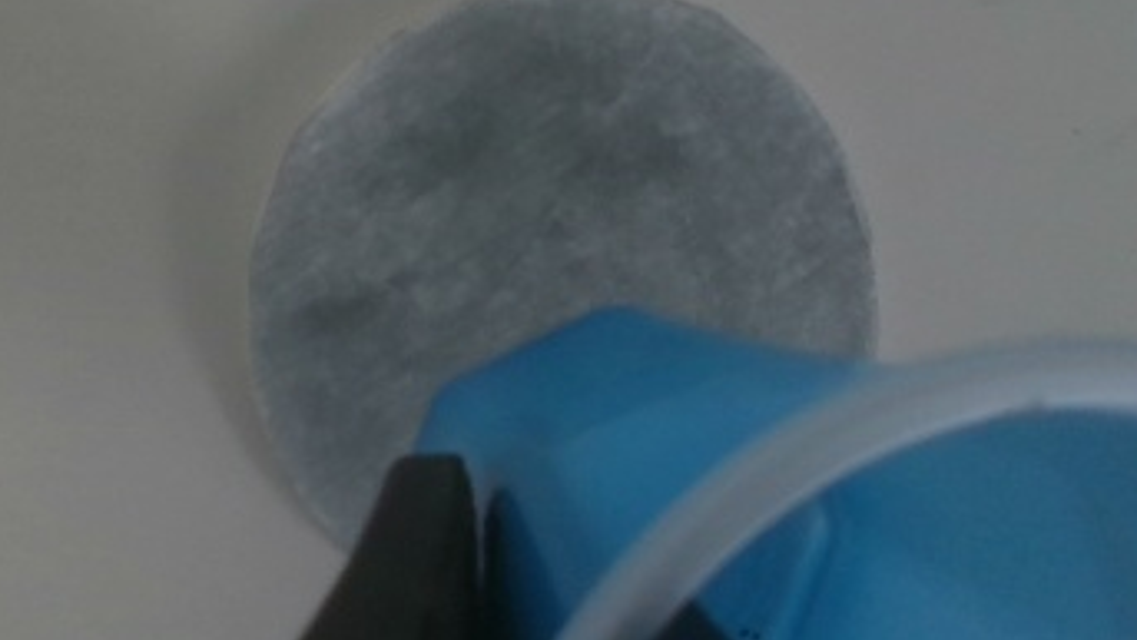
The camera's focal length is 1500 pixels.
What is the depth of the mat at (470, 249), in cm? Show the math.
Actual size ≈ 8.5 cm
Opposite edges: (252, 329), (819, 122)
Size in the image = √((819 − 252)² + (329 − 122)²) = 604 px
Distance = focal length × actual size ÷ size in the image = 1500 × 8.5 ÷ 604 = 21.1 cm
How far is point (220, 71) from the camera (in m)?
0.207
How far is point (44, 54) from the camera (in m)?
0.203
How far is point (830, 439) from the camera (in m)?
0.202
